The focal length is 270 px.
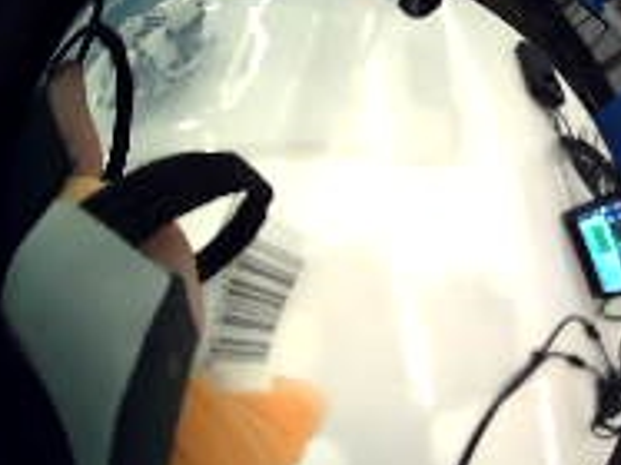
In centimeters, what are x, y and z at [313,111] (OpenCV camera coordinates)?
(-0.4, -11.1, 24.4)

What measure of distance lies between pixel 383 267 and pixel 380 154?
0.102 m

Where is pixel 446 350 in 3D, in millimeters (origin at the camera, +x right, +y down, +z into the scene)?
(104, 97, 187)

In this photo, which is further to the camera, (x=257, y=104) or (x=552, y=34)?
(x=552, y=34)

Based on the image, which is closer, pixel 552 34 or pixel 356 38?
pixel 356 38

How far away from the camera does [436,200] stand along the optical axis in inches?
8.79

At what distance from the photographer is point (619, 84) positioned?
1.120m

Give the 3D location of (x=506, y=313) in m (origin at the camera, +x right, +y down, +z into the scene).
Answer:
(0.173, 0.077, 0.195)

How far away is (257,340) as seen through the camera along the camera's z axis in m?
0.190

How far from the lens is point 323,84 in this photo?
255mm

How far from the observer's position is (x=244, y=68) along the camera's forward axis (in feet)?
0.853

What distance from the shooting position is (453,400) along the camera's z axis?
0.174 metres

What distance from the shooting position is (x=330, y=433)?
171mm

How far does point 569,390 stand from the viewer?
16.4 centimetres

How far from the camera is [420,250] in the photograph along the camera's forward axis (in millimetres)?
210

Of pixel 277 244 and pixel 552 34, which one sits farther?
pixel 552 34

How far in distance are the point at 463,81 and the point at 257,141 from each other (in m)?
0.259

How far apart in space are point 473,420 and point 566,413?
0.140m

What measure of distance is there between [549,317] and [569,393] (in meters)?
0.105

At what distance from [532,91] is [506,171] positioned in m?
0.190

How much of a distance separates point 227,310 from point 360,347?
101 millimetres
